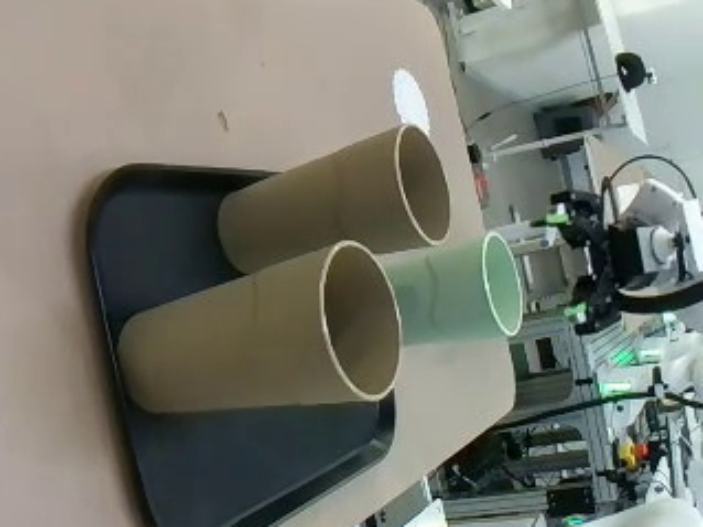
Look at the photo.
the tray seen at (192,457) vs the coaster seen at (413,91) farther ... coaster
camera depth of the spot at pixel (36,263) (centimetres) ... 42.3
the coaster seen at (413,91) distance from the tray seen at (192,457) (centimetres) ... 56.8
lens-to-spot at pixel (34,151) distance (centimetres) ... 43.3
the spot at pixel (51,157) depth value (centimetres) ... 44.5
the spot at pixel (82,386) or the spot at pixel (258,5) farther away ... spot at pixel (258,5)
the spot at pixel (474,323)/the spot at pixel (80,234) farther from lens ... spot at pixel (474,323)
